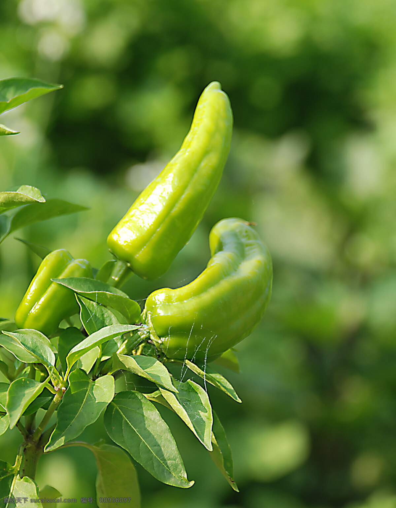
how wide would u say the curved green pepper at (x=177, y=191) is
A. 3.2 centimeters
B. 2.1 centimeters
A
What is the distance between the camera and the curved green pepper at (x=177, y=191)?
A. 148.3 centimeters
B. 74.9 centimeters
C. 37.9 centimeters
C
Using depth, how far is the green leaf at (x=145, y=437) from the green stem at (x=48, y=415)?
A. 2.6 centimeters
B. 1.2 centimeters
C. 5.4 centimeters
C
